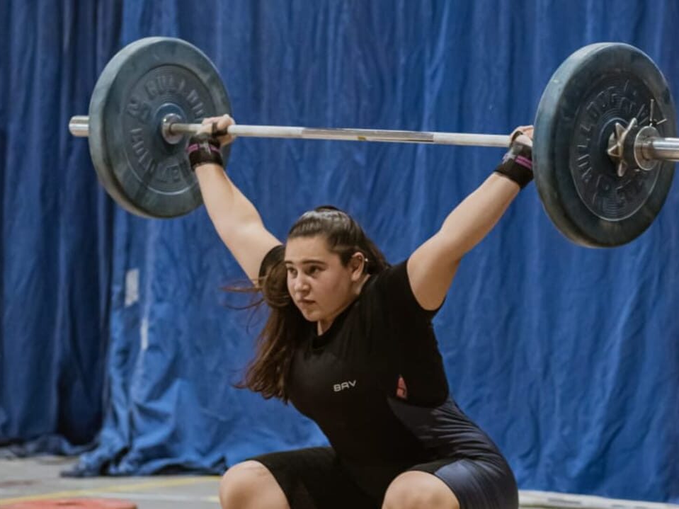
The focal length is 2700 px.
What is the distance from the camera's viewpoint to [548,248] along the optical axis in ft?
31.2

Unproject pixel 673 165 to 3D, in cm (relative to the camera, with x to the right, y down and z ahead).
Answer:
(81, -22, 653)

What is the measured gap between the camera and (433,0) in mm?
10060

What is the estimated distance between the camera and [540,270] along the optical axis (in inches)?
375

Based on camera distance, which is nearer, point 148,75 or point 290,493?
point 290,493

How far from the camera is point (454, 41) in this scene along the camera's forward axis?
32.5 ft

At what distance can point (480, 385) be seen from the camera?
9.73 m

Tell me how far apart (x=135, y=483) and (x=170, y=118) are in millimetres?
2990

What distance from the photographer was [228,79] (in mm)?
10973

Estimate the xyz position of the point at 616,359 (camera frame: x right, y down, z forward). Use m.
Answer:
(0.94, 0.36, 9.20)

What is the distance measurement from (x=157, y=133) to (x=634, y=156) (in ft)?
6.23

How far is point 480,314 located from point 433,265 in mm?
4189

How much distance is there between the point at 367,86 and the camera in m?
10.3

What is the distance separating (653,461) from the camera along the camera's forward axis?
29.8ft

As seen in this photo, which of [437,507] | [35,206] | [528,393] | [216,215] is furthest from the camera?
[35,206]

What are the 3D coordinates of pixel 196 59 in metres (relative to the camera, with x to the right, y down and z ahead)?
(-0.41, -0.56, 7.81)

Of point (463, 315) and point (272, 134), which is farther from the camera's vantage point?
point (463, 315)

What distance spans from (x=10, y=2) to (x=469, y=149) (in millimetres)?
3190

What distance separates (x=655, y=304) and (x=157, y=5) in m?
3.10

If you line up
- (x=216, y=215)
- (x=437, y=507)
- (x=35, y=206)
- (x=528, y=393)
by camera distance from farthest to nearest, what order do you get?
(x=35, y=206) > (x=528, y=393) > (x=216, y=215) > (x=437, y=507)

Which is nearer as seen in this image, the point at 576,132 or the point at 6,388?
the point at 576,132

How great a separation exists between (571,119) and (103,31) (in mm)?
6150

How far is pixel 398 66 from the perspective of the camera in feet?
33.5
